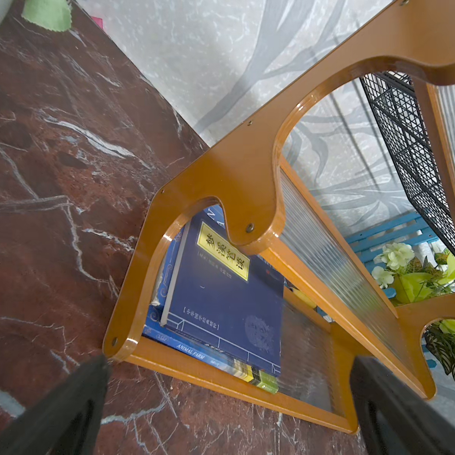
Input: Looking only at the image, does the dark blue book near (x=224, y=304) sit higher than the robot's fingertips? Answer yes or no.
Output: Yes
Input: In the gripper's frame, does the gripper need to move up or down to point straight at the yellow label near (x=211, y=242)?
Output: Down
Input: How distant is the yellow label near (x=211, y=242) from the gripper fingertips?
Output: 20.7 centimeters
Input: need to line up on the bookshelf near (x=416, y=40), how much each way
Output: 11.1 centimeters right / 11.2 centimeters up
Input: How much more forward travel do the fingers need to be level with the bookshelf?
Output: 11.9 centimeters
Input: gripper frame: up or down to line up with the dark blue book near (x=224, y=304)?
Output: Down
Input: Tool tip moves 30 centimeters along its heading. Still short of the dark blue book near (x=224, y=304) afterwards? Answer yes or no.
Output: No
